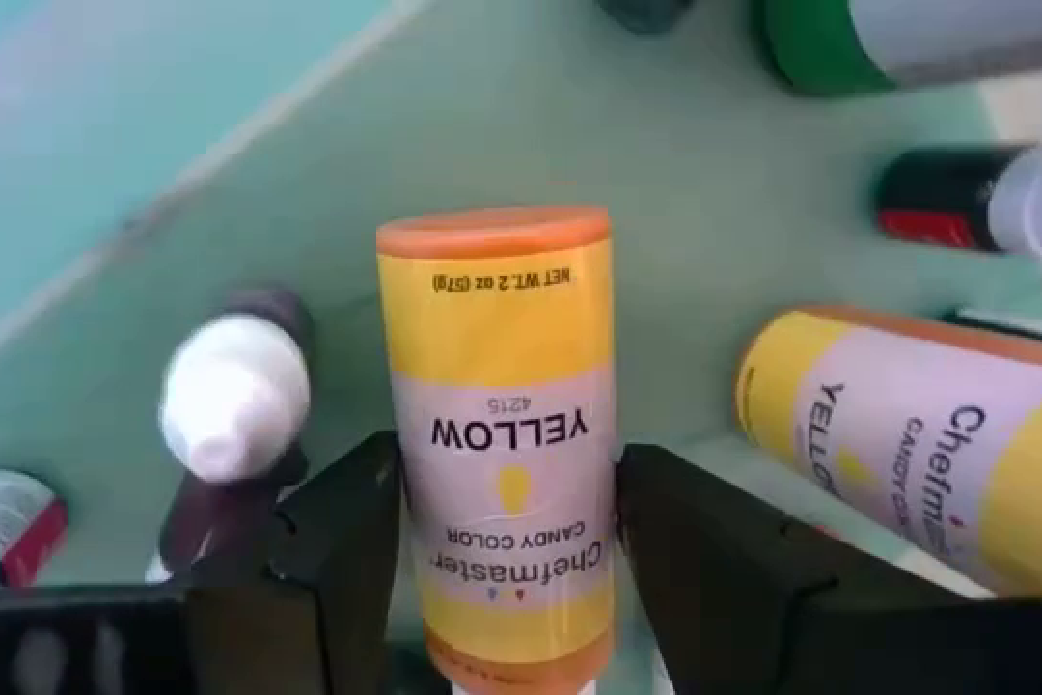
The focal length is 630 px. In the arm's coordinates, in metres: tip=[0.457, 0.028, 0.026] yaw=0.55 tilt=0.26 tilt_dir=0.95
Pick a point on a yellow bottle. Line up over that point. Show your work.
Yellow bottle: at (494, 273)
Spot straight below the gripper: (516, 462)
Error right in the image ≈ -0.011 m
Error up in the image ≈ 0.036 m
Image right, in the arm's axes = (cos(yaw), sin(yaw)) = (cos(0.55), sin(0.55)) = (0.853, 0.523)
Image up, in the arm's axes = (-sin(yaw), cos(yaw)) = (-0.523, 0.853)
Move = error right × image right + error up × image up = -0.011 × (0.853, 0.523) + 0.036 × (-0.523, 0.853) = (-0.028, 0.025) m
Goal = tip + move = (0.457, 0.028) + (-0.028, 0.025) = (0.429, 0.053) m
Length of the move = √((-0.028)² + 0.025²) = 0.038 m
Lined up before moving (within 0.02 m)? 0.038 ≥ 0.02, so no
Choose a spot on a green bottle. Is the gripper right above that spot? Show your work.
Green bottle: at (853, 47)
Spot straight below the gripper: (516, 462)
Error right in the image ≈ 0.050 m
Error up in the image ≈ 0.067 m
Image right, in the arm's axes = (cos(yaw), sin(yaw)) = (cos(0.55), sin(0.55)) = (0.853, 0.523)
Image up, in the arm's axes = (-sin(yaw), cos(yaw)) = (-0.523, 0.853)
Move = error right × image right + error up × image up = 0.050 × (0.853, 0.523) + 0.067 × (-0.523, 0.853) = (0.008, 0.083) m
Goal = tip + move = (0.457, 0.028) + (0.008, 0.083) = (0.465, 0.111) m
Length of the move = √(0.008² + 0.083²) = 0.083 m
Lined up (within 0.02 m)? 0.083 ≥ 0.02, so no
